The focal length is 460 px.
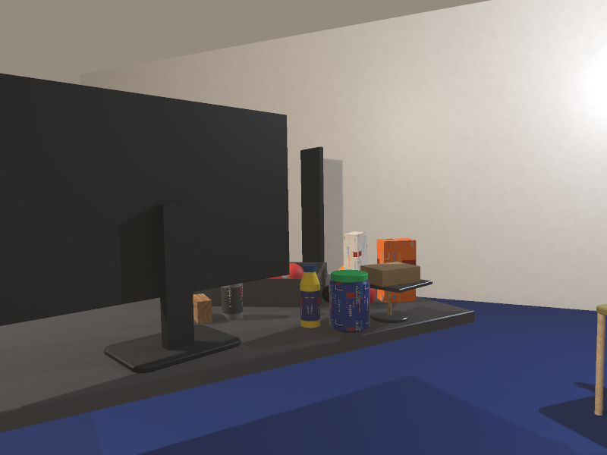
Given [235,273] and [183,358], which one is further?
[235,273]

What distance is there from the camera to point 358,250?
131.5cm

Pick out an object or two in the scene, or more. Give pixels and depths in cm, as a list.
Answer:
- block [202, 309]: 106.1 cm
- box [391, 274]: 101.8 cm
- bottle [232, 302]: 108.2 cm
- jar [349, 301]: 96.3 cm

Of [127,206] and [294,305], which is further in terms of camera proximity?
[294,305]

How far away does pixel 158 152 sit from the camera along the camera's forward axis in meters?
0.850

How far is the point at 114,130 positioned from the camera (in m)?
0.793

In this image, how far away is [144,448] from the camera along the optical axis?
1721 millimetres

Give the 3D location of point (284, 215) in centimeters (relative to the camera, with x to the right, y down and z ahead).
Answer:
(-4.4, -2.8, 107.4)

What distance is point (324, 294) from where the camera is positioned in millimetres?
1227

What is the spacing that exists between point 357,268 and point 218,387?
4.238ft

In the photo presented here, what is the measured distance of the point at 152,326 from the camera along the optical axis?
1.045m

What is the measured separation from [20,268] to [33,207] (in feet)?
0.312

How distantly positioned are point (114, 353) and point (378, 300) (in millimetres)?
697

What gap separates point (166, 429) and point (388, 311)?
1251mm

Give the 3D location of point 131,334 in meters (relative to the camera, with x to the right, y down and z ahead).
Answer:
(-0.371, 0.230, 0.990)

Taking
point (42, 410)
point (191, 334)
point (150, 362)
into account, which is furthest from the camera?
point (191, 334)

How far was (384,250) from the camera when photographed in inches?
48.09

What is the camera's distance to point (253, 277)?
1016 mm
